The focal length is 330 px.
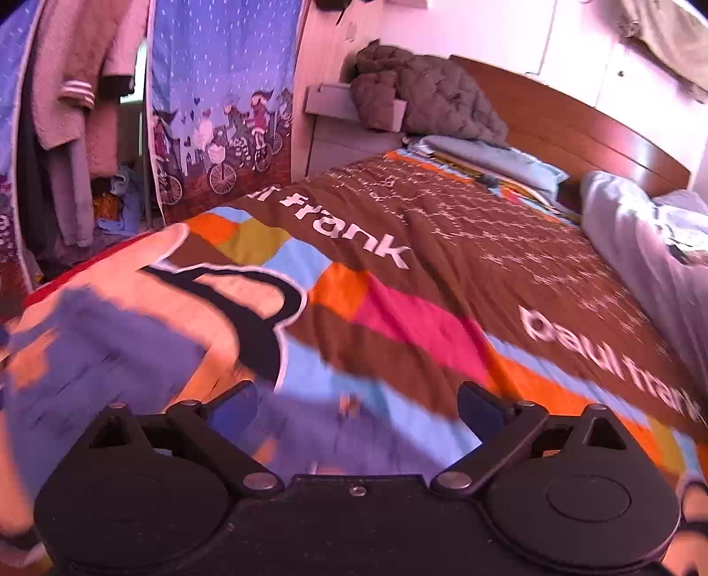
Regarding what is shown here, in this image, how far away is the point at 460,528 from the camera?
4.4cm

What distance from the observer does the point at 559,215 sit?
3.446ft

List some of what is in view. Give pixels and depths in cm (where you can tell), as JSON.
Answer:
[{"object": "brown wooden headboard", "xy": [575, 120], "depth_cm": 119.8}, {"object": "pants", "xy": [106, 341], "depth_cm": 18.4}, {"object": "printed wardrobe cover", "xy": [221, 111], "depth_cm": 76.8}, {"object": "quilted jacket", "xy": [425, 93], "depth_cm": 108.7}, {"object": "grey garment", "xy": [641, 239]}]

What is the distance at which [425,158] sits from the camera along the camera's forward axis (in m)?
1.187

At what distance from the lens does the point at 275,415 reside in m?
0.205

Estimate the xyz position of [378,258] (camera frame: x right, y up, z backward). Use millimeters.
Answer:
(27, 64, -437)

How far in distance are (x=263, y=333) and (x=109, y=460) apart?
226 millimetres

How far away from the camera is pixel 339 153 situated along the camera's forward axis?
135.9 cm

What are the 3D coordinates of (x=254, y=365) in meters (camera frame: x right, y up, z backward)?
(-0.079, -0.045, -0.243)

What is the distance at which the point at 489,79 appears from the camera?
50.83 inches

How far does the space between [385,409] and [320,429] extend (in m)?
0.058

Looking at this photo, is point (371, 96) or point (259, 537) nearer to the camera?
point (259, 537)

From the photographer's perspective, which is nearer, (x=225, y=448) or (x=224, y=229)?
(x=225, y=448)

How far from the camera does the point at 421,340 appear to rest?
32.3 cm

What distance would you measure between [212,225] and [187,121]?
21.50 inches

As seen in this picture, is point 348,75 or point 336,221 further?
point 348,75

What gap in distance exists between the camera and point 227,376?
0.693 ft
